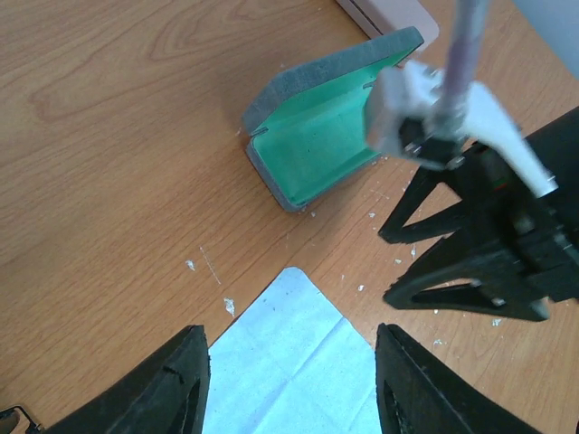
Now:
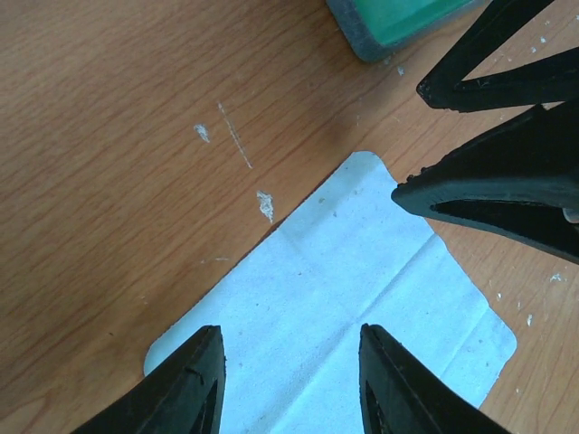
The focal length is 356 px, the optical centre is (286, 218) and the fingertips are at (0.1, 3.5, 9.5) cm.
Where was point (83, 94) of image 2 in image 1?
[124, 249]
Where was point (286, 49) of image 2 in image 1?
[240, 210]
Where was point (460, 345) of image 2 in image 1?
[368, 394]
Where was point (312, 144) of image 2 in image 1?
[257, 265]
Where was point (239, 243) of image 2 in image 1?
[213, 331]
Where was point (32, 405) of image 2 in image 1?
out of view
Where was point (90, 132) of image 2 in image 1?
[127, 270]
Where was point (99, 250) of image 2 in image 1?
[131, 340]
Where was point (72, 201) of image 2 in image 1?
[116, 311]
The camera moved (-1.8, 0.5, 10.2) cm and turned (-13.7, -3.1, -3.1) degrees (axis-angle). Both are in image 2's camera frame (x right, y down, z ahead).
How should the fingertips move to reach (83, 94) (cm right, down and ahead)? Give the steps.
Match in image 1: (124, 249)
Lens distortion: small
With the camera's turn undone = (124, 249) rotated by (13.7, 3.1, 3.1) degrees = (146, 155)
Shift in x = 146 - 83 = 63 px
Pixels from centre = 146 - 286 = -140 px
Depth = (focal length × move right - pixels from centre × move ahead) / shift = (356 × (-1.8) - (-140) × 10.2) / 63 = (-640.8 - (-1428)) / 63 = 787.2 / 63 = 12.5 cm
Right of the camera = (x - centre x) × depth / focal length = (83 - 286) × 12.5 / 356 = -7.1 cm
Down from the camera = (y - centre y) × depth / focal length = (94 - 218) × 12.5 / 356 = -4.4 cm
From the fingertips = (right, down, depth) - fingertips = (-7.1, -4.4, 12.5) - (0.1, 3.5, 9.5) = (-7.2, -7.9, 3.0) cm
Is that point where the fingertips would close? no
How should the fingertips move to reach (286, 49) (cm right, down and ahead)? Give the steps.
Match in image 1: (240, 210)
Lens distortion: small
With the camera's turn undone = (240, 210) rotated by (13.7, 3.1, 3.1) degrees = (261, 121)
Shift in y = 121 - 49 = 72 px
Pixels from centre = 121 - 218 = -97 px
Depth = (focal length × move down - pixels from centre × move ahead) / shift = (356 × 0.5 - (-97) × 10.2) / 72 = (178 - (-989.4)) / 72 = 1167.4 / 72 = 16.2 cm
Right of the camera = (x - centre x) × depth / focal length = (286 - 286) × 16.2 / 356 = 0.0 cm
Down from the camera = (y - centre y) × depth / focal length = (49 - 218) × 16.2 / 356 = -7.7 cm
From the fingertips = (right, down, depth) - fingertips = (0.0, -7.7, 16.2) - (0.1, 3.5, 9.5) = (-0.1, -11.2, 6.7) cm
Is that point where the fingertips would close? no
